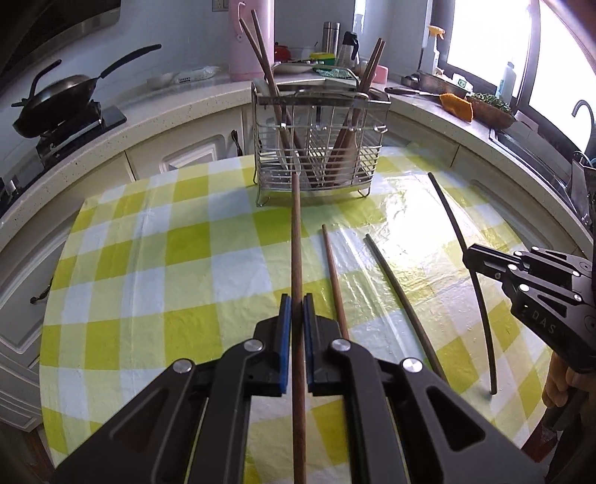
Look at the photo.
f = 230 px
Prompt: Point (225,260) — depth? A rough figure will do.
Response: About 24 centimetres

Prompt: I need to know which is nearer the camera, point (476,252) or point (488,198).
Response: Point (476,252)

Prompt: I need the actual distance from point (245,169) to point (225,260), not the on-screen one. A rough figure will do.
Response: About 18 centimetres

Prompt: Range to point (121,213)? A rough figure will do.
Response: About 28 centimetres

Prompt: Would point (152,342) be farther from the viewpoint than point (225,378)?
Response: Yes

